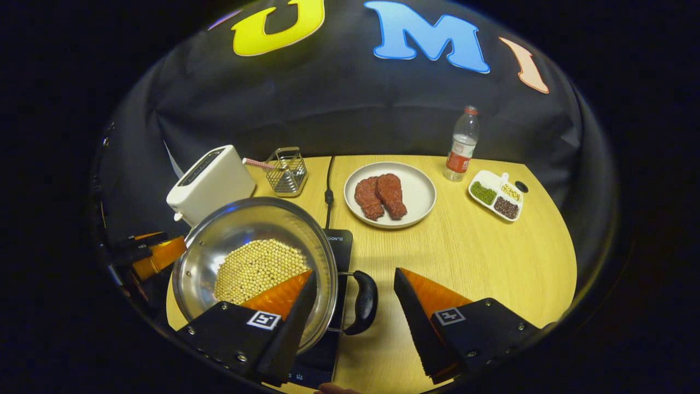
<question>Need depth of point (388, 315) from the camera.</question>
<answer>21.7 cm.</answer>
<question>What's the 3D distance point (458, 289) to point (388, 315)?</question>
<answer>13.1 cm.</answer>
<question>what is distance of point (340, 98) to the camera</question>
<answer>40.3 cm.</answer>
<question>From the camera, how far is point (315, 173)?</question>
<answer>50.5 cm.</answer>
